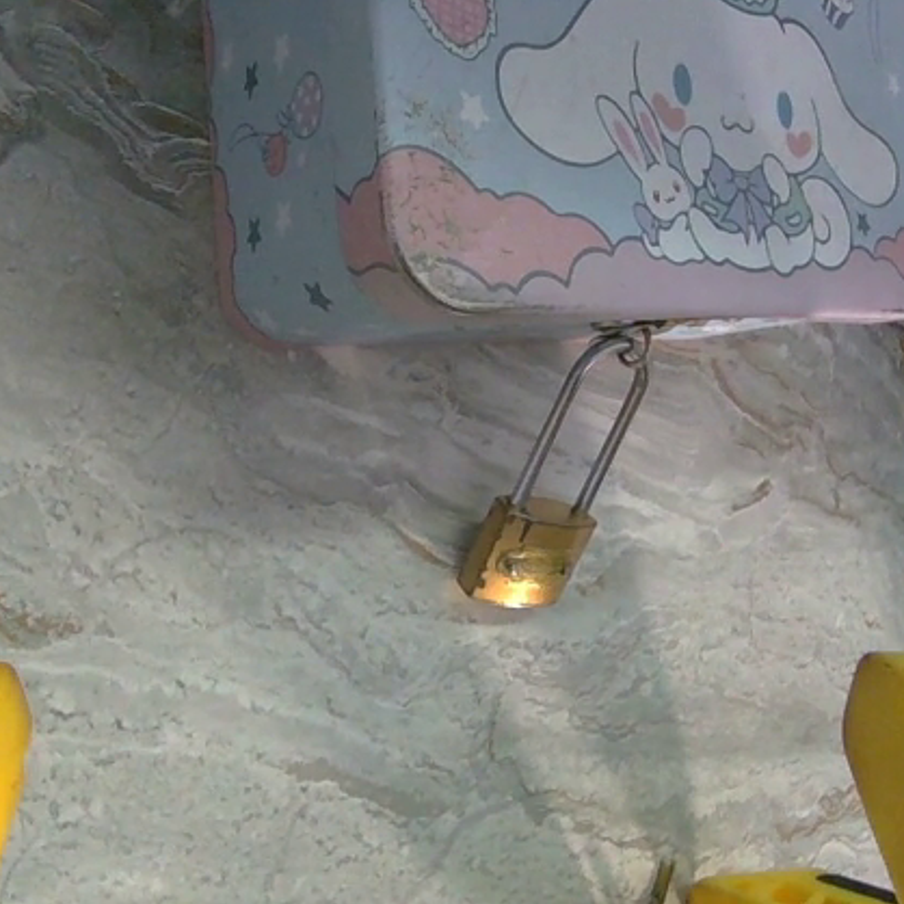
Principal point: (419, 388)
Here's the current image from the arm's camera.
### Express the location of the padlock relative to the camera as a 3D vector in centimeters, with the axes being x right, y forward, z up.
(2.7, 20.9, -3.9)

